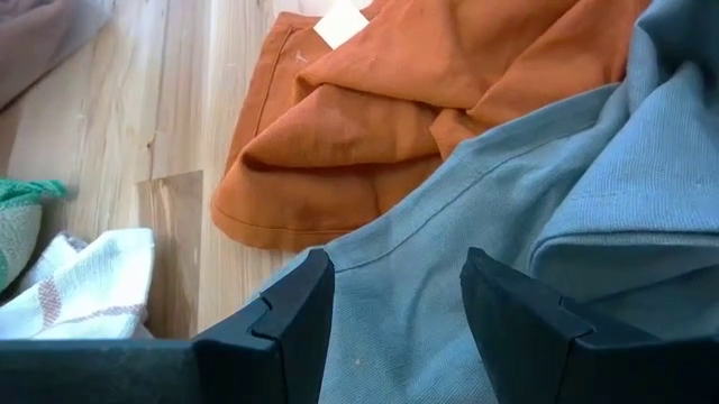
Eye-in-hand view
Tell me the move, in the camera's own directions (left/right, up/down, forward/back), that brings the white tag @ (343, 21) to where the smooth rust-orange cloth @ (361, 112) is.
right 1.2 cm; down 7.4 cm; back 5.8 cm
Would you say the gripper sits to the left of the white-checked towel @ (81, 299)? (Y/N)
N
So the gripper's too close to the white-checked towel @ (81, 299) — which way should it move in the image, up or down?
up
